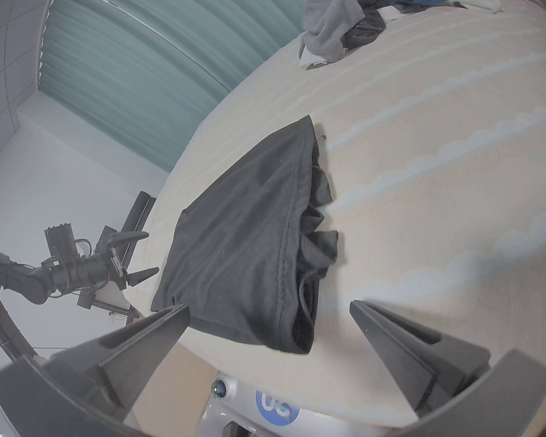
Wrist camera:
The depth of point (x=348, y=348) is 8.7 centimetres.
The depth of point (x=327, y=125) exceeds that of point (x=211, y=318) by 5.2 centimetres.
The distance from point (x=327, y=125) to point (x=121, y=179) is 269.8 centimetres.
Point (x=121, y=179) is at a depth of 185.7 centimetres.
Comparing point (x=169, y=70) and point (x=255, y=77), the more distant object is point (x=169, y=70).
